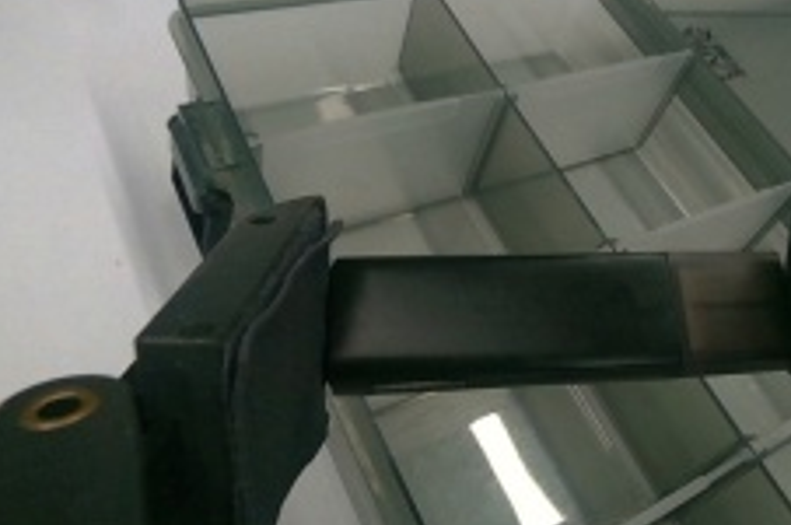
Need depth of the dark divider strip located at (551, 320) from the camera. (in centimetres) 8.5 cm.
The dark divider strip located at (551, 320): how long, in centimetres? 5.1 cm.
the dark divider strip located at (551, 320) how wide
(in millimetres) 14 mm.
